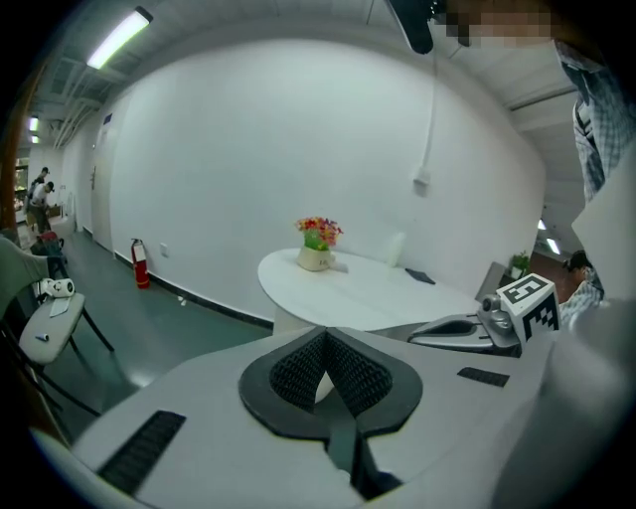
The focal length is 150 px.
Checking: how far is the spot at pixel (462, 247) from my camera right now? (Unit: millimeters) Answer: The camera is 856 millimeters from the spot at pixel (462, 247).
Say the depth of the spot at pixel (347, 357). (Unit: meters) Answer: About 0.077 meters from the camera.
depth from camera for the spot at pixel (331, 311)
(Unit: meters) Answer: Somewhere near 0.352 meters.
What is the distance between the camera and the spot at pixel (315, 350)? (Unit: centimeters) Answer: I'd say 8.7 centimeters.
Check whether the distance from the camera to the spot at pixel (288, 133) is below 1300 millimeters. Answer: Yep
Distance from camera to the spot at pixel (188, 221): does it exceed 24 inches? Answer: Yep
